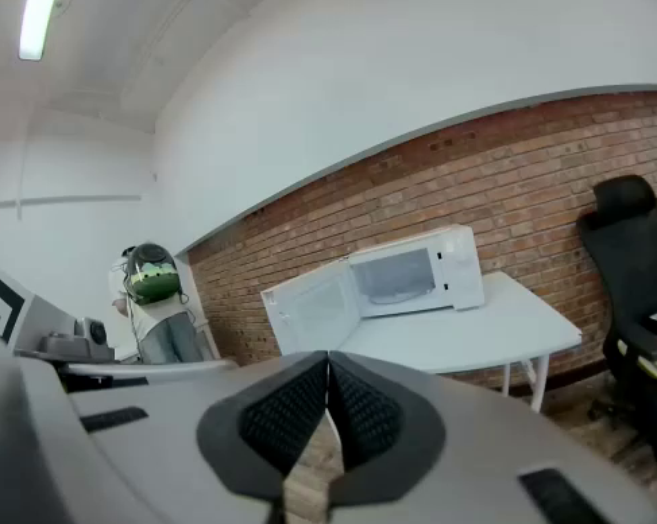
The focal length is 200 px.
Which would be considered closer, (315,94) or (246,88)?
(315,94)

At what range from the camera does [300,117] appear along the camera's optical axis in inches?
36.80

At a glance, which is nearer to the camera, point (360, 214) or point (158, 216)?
point (360, 214)

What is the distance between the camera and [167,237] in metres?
1.91

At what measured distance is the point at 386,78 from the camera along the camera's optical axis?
0.70 m

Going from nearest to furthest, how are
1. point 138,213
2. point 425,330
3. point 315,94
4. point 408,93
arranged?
point 425,330, point 408,93, point 315,94, point 138,213

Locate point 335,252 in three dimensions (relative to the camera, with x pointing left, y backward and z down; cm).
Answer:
(-3.9, -115.5, -5.3)

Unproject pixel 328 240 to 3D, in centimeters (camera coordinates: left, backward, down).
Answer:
(0.0, -116.1, -12.4)

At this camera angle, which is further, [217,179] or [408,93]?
[217,179]

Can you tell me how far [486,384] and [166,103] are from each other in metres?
3.82

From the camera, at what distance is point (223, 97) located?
3.841 feet

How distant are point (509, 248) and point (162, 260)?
1911mm

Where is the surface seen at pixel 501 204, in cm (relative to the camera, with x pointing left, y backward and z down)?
(-76.5, -72.5, -24.6)

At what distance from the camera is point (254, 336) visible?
1.69 m

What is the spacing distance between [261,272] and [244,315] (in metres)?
0.50

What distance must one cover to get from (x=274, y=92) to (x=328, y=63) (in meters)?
0.37

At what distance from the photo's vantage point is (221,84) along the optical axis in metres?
1.16

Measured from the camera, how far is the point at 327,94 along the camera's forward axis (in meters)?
0.84

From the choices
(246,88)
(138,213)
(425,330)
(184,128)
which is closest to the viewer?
(425,330)

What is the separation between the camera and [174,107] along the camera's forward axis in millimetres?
1532

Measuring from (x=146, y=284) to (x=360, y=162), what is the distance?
141.0 centimetres

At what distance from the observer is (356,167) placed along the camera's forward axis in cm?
99.8

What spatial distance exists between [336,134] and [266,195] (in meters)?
0.54
